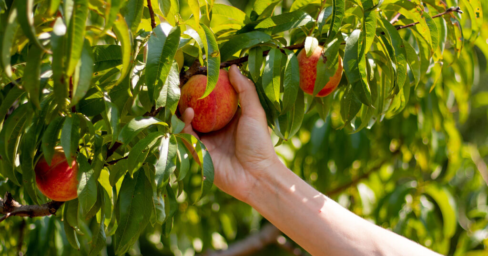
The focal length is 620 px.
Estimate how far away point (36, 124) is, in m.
0.674
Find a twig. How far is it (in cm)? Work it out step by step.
Pixel: (244, 59)
Opposite edges: (179, 76), (461, 10)
Span in the image = √((461 − 179)² + (76 − 10)²) = 290 px
Actual span ≈ 37.0 cm
Depth = focal length × actual span ÷ span in the image = 620 × 37.0 ÷ 290 = 79.1 cm
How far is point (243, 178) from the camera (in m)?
0.863
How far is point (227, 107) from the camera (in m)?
0.820
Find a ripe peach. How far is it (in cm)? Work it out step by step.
Pixel: (209, 104)
Opposite edges: (183, 85), (232, 116)
Span in the image = √((232 − 183)² + (116 − 85)²) = 58 px
Actual span ≈ 7.6 cm
Depth = focal length × actual span ÷ span in the image = 620 × 7.6 ÷ 58 = 81.2 cm
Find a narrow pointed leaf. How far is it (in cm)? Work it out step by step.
Pixel: (132, 211)
Opposite edges: (121, 253), (142, 170)
Span in the image = √((142 − 121)² + (253 − 170)²) = 86 px
Actual span ≈ 9.5 cm
Depth = focal length × actual span ÷ span in the image = 620 × 9.5 ÷ 86 = 68.5 cm
